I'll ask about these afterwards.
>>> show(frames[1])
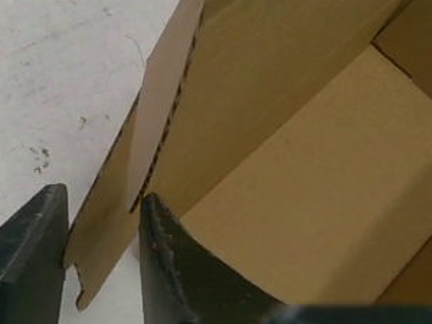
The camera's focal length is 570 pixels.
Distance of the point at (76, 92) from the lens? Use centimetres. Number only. 25.1
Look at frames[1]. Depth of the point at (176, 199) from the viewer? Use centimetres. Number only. 22.5
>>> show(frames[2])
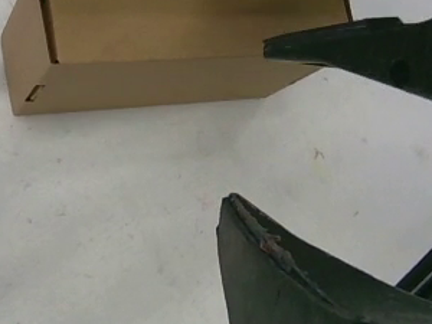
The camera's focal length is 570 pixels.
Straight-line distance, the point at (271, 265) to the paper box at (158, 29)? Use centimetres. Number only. 19.6
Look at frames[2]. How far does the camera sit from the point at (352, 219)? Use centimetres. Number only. 42.0
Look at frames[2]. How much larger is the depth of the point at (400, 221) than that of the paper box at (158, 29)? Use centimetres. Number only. 17.1
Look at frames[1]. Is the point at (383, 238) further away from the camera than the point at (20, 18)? yes
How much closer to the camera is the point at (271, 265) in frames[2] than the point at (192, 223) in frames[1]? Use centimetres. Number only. 16.0
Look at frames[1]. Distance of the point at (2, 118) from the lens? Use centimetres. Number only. 23.3
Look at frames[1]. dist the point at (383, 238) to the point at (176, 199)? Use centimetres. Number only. 11.9
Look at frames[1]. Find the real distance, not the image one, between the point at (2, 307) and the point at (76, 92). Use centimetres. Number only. 18.8
